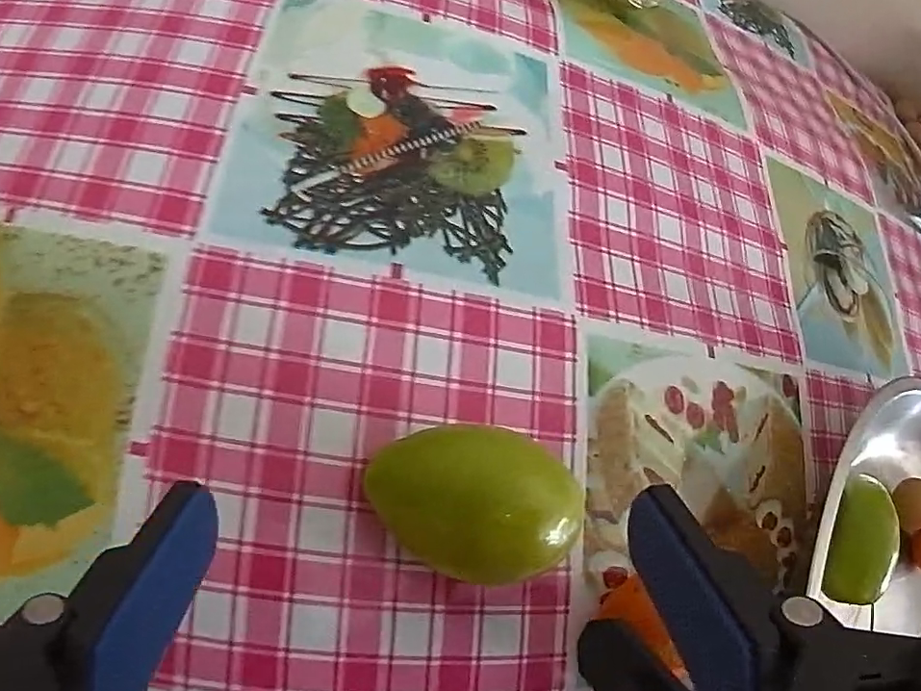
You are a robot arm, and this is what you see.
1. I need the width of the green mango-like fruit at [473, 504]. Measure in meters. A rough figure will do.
It measures about 0.04 m.
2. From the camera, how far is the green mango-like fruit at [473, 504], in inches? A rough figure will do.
That's 5 in.
